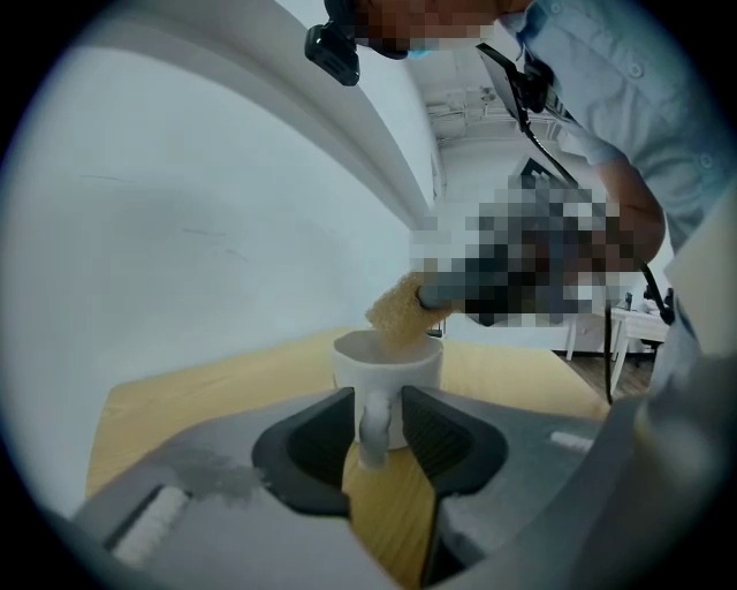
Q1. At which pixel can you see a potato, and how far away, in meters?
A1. no potato visible

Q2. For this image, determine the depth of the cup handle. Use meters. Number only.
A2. 0.087

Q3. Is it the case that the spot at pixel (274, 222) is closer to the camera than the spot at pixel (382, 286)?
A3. yep

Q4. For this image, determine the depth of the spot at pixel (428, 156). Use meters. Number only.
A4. 1.234

